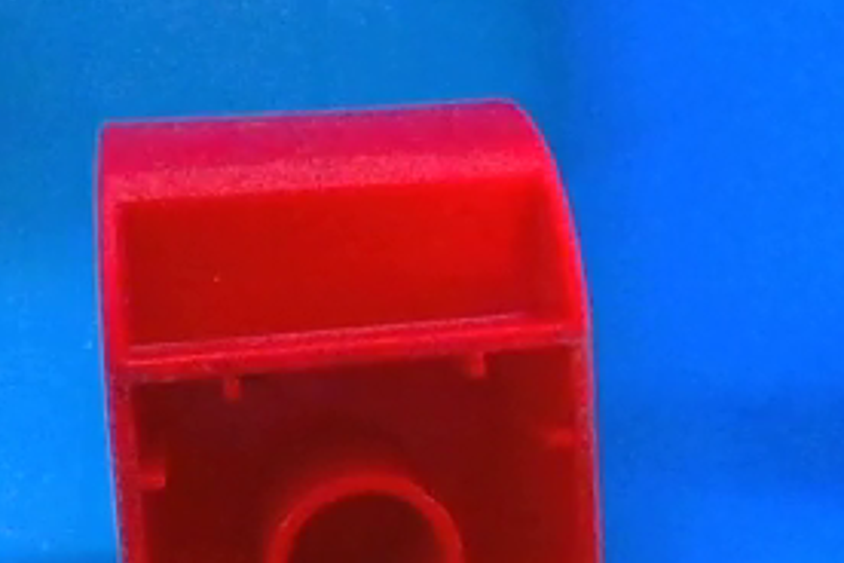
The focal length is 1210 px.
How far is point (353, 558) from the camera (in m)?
0.092
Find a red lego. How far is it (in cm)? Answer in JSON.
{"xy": [344, 295], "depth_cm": 8.1}
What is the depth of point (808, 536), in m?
0.147
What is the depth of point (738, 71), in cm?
16.0
